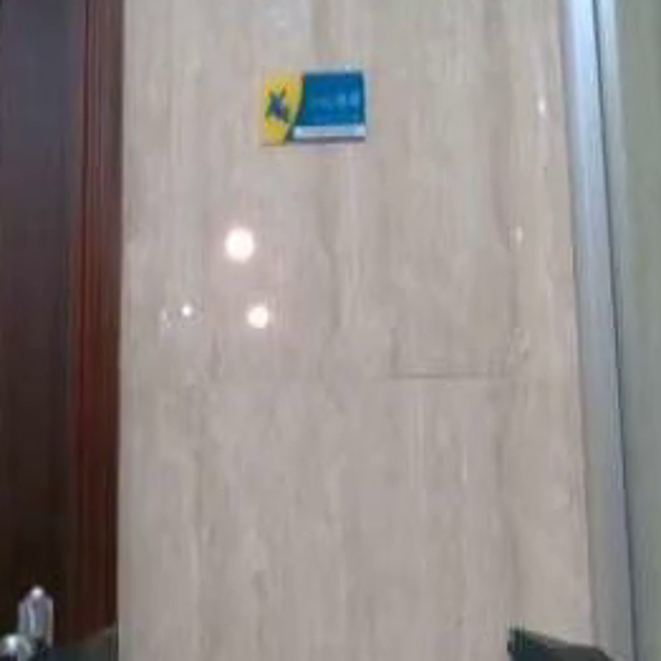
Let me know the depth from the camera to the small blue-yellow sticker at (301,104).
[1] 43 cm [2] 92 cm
[2]
